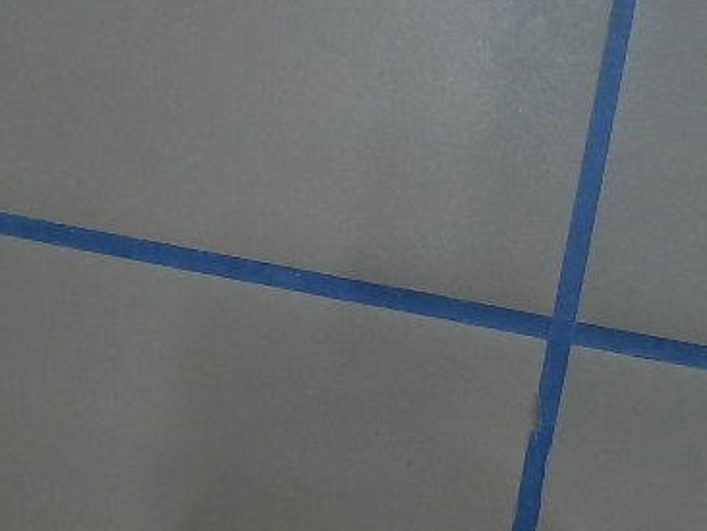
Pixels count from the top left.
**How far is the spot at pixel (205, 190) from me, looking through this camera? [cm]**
roughly 41.0 centimetres

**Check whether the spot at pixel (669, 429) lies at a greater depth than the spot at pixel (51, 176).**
no

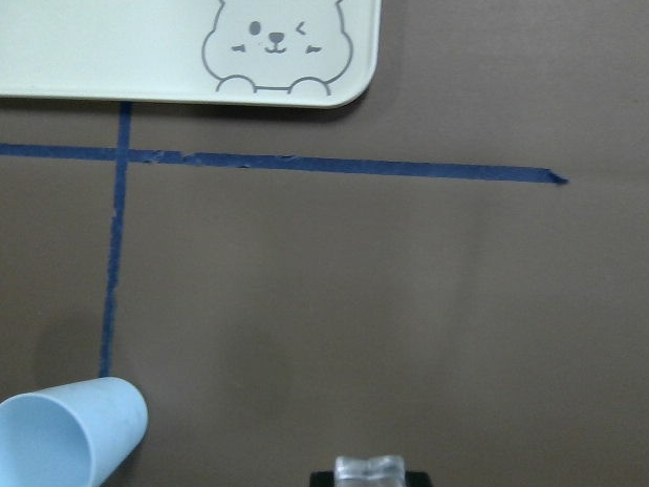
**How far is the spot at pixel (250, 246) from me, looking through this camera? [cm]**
roughly 35.5 centimetres

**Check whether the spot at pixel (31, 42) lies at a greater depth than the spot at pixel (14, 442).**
yes

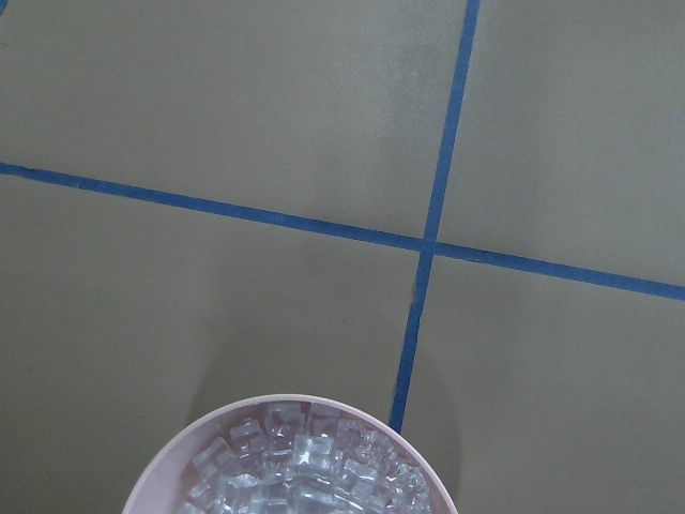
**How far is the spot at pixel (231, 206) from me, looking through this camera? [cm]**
roughly 39.6 centimetres

